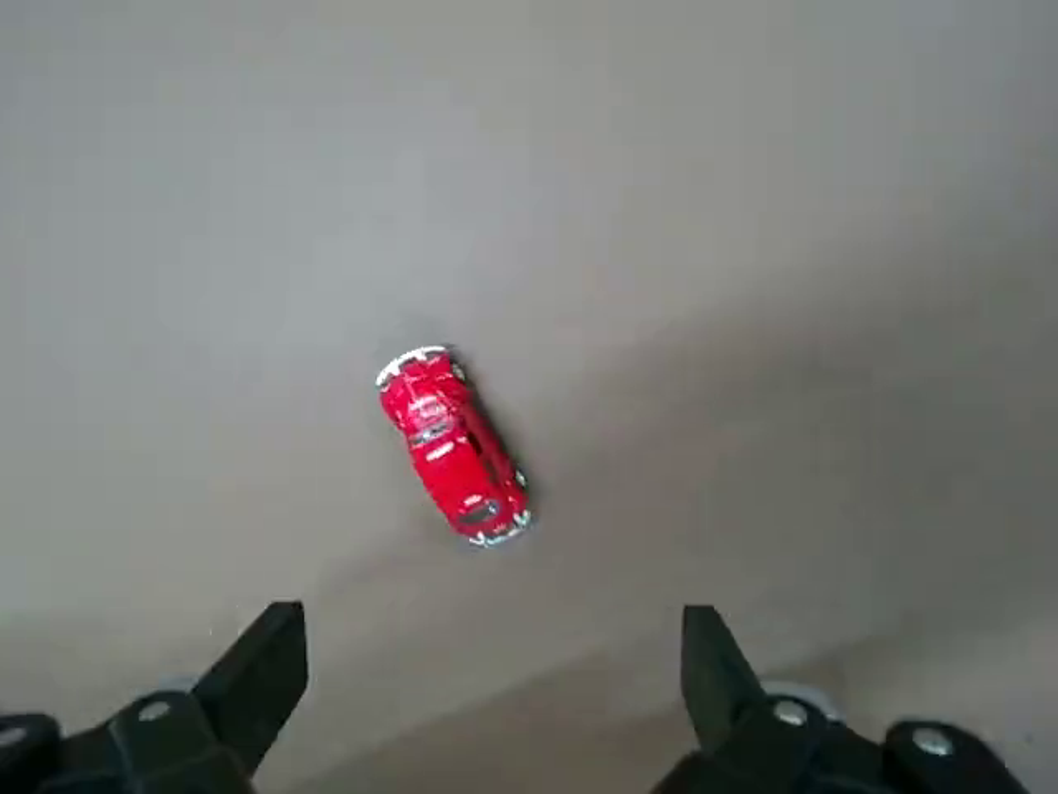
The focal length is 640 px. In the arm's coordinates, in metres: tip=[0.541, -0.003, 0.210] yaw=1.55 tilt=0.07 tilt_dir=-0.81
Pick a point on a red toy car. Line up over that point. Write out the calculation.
Red toy car: pixel (460, 462)
Going straight down, the gripper lands at: (541, 430)
Error right in the image ≈ -0.042 m
Error up in the image ≈ -0.011 m
Image right, in the arm's axes = (cos(yaw), sin(yaw)) = (cos(1.55), sin(1.55)) = (0.021, 1.000)
Image up, in the arm's axes = (-sin(yaw), cos(yaw)) = (-1.000, 0.021)
Move = error right × image right + error up × image up = -0.042 × (0.021, 1.000) + (-0.011) × (-1.000, 0.021) = (0.010, -0.042) m
Goal = tip + move = (0.541, -0.003) + (0.010, -0.042) = (0.551, -0.045) m
Length of the move = √(0.010² + (-0.042)²) = 0.043 m
Lined up before moving (within 0.02 m)? 0.043 ≥ 0.02, so no
